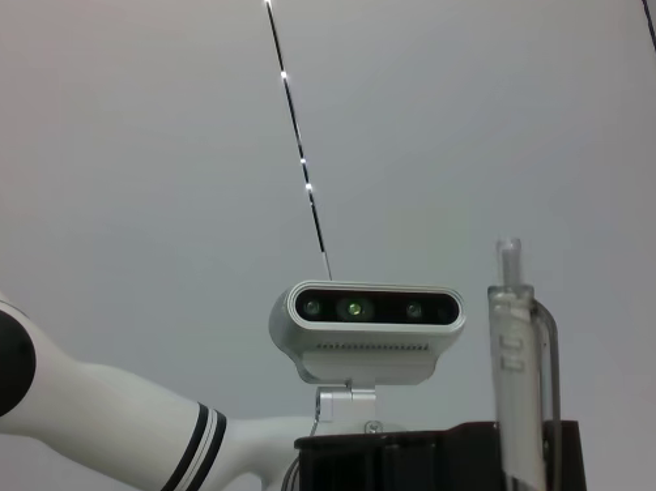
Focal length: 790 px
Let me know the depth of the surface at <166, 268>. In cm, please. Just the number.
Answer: 81
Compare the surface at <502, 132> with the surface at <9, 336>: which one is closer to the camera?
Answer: surface at <9, 336>
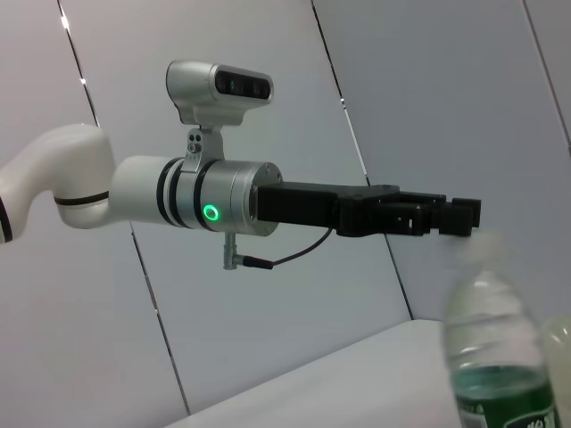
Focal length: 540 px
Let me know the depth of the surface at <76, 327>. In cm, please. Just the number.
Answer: 76
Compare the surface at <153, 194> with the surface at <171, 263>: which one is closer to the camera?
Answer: surface at <153, 194>
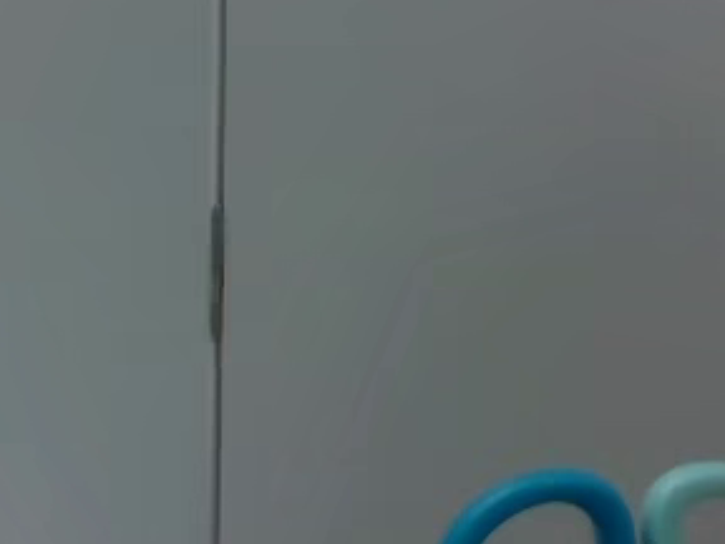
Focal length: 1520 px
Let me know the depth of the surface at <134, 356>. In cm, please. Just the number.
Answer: 55
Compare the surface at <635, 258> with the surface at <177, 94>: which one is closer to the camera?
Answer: surface at <635, 258>
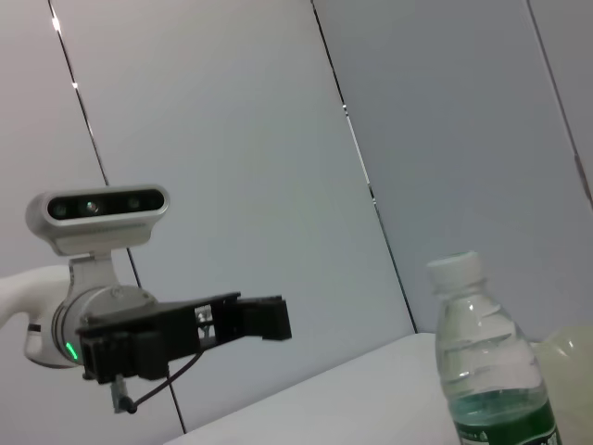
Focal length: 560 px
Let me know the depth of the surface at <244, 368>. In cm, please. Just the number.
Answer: 84
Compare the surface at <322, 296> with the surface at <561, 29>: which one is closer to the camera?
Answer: surface at <561, 29>
